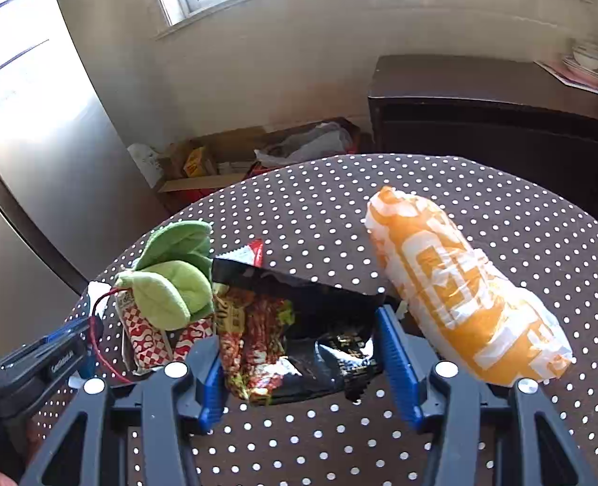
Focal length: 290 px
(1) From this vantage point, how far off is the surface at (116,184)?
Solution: Roughly 83.2 centimeters
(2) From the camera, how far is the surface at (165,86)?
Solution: Roughly 102.1 centimeters
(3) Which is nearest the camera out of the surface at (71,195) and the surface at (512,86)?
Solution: The surface at (512,86)
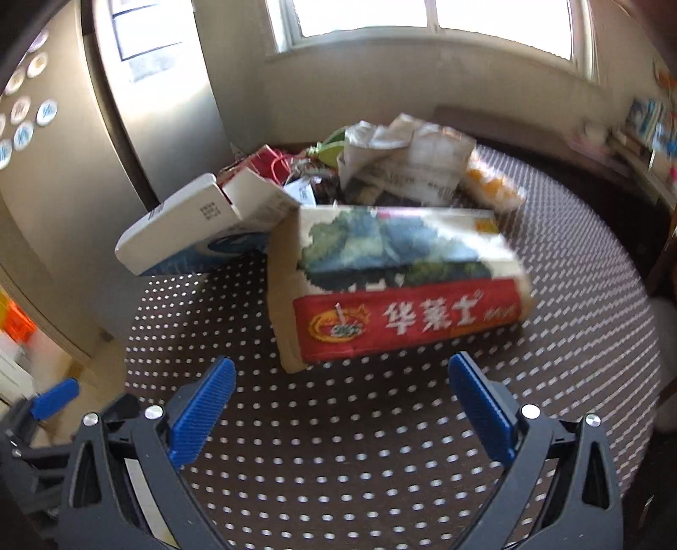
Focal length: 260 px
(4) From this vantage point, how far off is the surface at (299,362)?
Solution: Roughly 13.8 centimeters
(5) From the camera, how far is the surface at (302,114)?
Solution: Roughly 109.8 centimeters
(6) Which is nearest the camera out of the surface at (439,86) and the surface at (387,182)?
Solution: The surface at (387,182)
